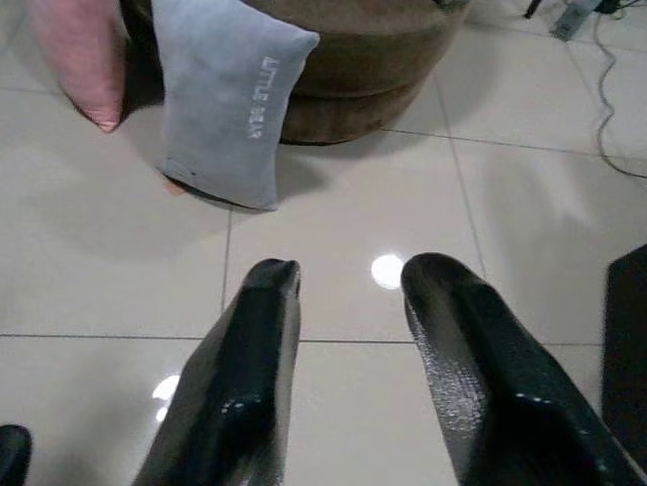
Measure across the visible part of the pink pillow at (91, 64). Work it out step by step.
Physical size ≈ 15.0 cm
Edge pixels: (51, 66), (124, 63)
Size in pixels = √((124 - 51)² + (66 - 63)²) = 73 px
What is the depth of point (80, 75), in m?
0.848
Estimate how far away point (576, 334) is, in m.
0.880
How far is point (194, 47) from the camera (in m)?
0.613
